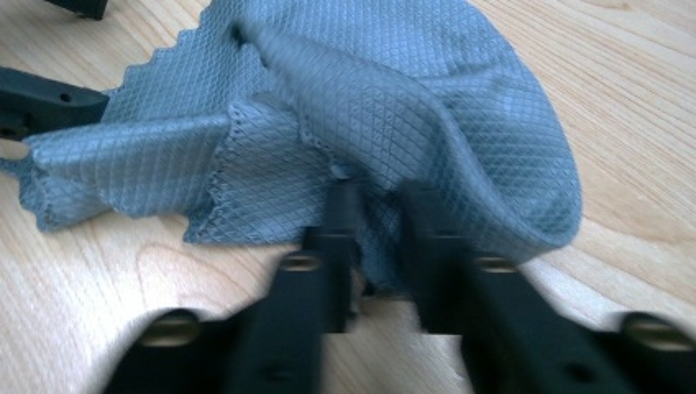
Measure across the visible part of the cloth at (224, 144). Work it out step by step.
Real span ≈ 12.6 cm
Opposite edges: (28, 144), (567, 144)
Span in pixels = 567 - 28 = 539 px
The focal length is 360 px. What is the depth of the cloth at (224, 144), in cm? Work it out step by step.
Depth = focal length × real span / span in pixels = 360 × 12.6 / 539 = 8.4 cm
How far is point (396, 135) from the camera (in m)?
0.09
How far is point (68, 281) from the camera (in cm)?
10.5
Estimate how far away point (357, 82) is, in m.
0.08
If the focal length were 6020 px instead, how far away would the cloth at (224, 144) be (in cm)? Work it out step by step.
Depth = focal length × real span / span in pixels = 6020 × 12.6 / 539 = 140.7 cm
